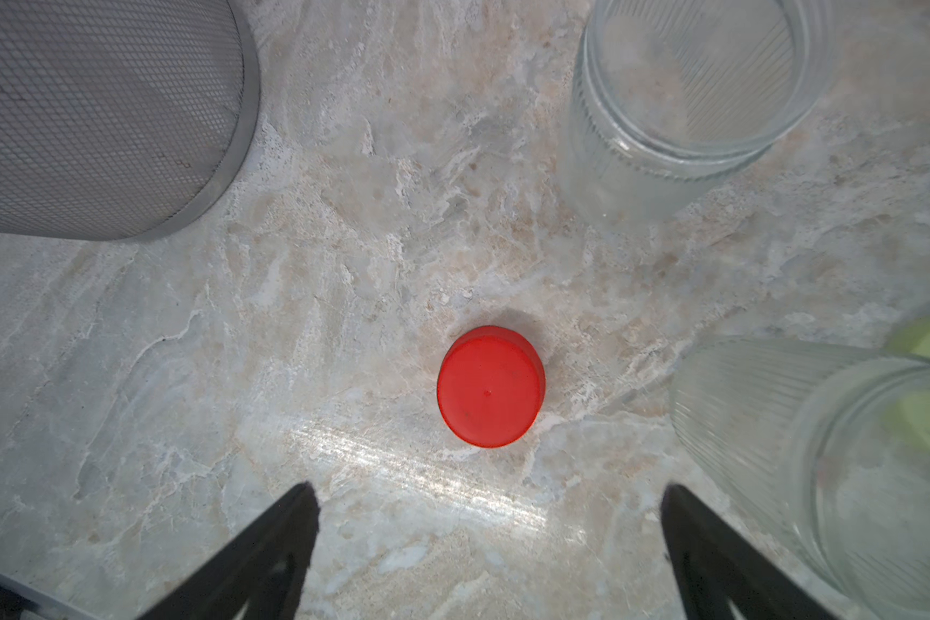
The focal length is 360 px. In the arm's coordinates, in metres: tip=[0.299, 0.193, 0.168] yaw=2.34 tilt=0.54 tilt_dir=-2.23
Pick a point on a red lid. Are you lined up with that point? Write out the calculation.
Red lid: at (491, 387)
Going straight down, the gripper lands at: (514, 402)
Offset right in the image ≈ -0.014 m
Offset up in the image ≈ 0.008 m
Image right, in the arm's axes = (cos(yaw), sin(yaw)) = (cos(2.34), sin(2.34)) = (-0.696, 0.718)
Image up, in the arm's axes = (-sin(yaw), cos(yaw)) = (-0.718, -0.696)
Move = offset right × image right + offset up × image up = -0.014 × (-0.696, 0.718) + 0.008 × (-0.718, -0.696) = (0.004, -0.016) m
New position = tip + move = (0.299, 0.193) + (0.004, -0.016) = (0.303, 0.177) m
Length of the move = √(0.004² + (-0.016)²) = 0.016 m
Lined up (within 0.02 m)? 0.016 < 0.02, so yes
